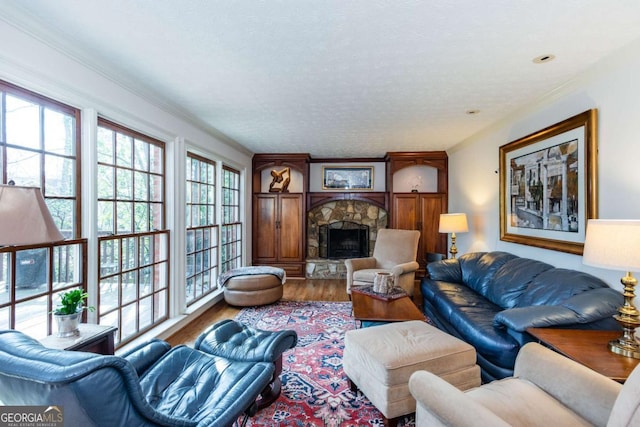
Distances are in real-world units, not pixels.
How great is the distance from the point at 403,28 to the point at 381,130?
2.24 m

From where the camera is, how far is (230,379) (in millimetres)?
1569

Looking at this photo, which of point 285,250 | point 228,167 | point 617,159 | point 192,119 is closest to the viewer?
point 617,159

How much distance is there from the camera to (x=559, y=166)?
8.52 feet

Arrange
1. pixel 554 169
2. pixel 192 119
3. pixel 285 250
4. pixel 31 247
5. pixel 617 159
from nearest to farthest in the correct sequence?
pixel 31 247 → pixel 617 159 → pixel 554 169 → pixel 192 119 → pixel 285 250

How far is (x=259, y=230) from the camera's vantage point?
225 inches

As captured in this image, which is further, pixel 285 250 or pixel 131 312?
pixel 285 250

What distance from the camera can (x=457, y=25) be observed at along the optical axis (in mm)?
1695

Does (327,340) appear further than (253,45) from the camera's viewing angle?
Yes

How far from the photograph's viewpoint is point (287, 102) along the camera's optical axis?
9.60ft

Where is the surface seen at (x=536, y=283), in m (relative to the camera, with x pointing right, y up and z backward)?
(1.84, -0.60, -2.44)

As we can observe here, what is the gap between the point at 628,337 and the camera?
1527 mm

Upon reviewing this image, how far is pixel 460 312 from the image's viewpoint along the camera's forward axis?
2.49m

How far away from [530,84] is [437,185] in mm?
3183

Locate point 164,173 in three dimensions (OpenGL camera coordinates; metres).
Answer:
(-1.69, 0.43, -3.11)

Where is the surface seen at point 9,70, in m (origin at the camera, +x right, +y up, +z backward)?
(-1.71, 0.79, -1.58)

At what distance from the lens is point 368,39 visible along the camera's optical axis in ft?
6.01

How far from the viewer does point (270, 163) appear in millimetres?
5688

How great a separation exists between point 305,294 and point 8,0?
4.16 metres

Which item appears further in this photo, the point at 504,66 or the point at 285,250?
the point at 285,250

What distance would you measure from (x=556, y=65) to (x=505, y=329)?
2014mm

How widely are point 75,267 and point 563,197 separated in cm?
400

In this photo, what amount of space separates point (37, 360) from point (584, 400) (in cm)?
204
